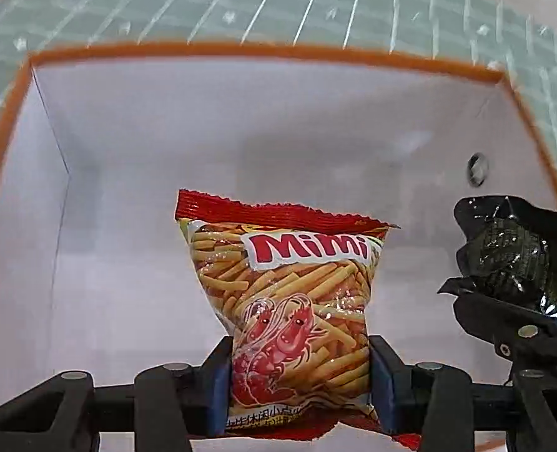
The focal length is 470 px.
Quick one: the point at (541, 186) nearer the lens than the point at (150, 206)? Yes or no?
Yes
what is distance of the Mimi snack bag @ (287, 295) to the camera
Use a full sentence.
Measured from the camera, the Mimi snack bag @ (287, 295) is 13.2 centimetres away.
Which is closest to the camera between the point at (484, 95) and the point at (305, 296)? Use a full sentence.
Of the point at (484, 95) and the point at (305, 296), nearest the camera position is the point at (305, 296).
